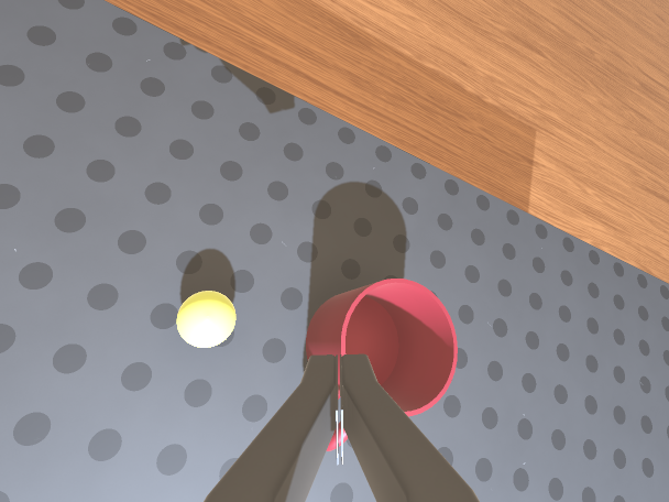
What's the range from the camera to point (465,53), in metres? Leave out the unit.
1.628
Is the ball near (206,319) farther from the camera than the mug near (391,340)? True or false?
False
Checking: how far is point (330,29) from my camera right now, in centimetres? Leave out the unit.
139.2
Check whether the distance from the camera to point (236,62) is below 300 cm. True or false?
True
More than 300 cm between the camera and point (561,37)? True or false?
False
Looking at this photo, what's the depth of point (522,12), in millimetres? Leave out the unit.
1851
